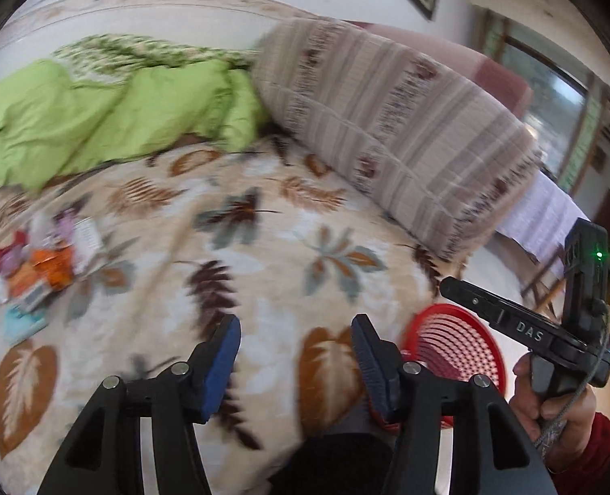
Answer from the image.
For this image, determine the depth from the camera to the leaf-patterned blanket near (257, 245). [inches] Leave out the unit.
14.1
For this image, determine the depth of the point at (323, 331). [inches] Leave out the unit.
10.8
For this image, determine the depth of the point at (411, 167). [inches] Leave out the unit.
16.7
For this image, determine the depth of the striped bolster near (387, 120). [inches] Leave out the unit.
17.2
